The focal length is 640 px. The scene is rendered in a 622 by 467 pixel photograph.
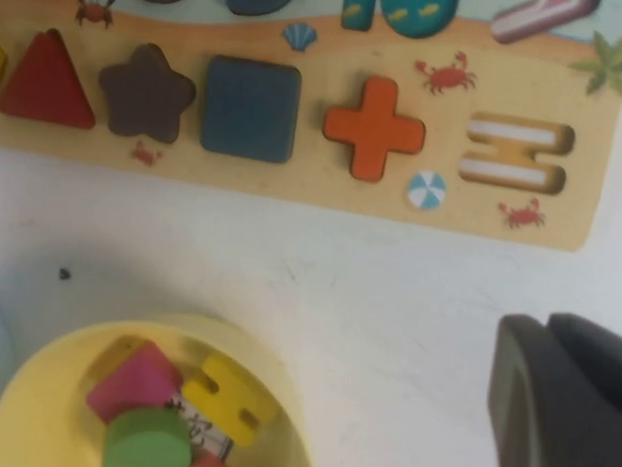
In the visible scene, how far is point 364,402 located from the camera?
0.855 feet

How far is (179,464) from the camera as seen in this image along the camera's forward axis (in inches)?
9.79

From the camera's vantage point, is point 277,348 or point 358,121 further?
point 277,348

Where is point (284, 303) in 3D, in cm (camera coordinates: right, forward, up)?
(-1.1, 25.9, -2.8)

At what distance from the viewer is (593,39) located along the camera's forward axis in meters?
0.223

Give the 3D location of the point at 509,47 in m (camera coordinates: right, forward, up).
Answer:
(0.068, 0.227, 0.064)

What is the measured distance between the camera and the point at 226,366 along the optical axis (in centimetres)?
25.3

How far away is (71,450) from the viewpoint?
0.262m

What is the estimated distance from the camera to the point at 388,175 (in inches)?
9.49

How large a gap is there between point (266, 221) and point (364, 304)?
5.1cm

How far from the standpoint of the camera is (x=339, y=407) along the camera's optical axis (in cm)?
26.3

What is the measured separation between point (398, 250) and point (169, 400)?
4.26 inches

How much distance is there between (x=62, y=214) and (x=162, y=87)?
0.228ft

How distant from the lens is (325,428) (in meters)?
0.265

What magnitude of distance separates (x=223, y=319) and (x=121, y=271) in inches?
1.85

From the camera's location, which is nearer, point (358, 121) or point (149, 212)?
point (358, 121)
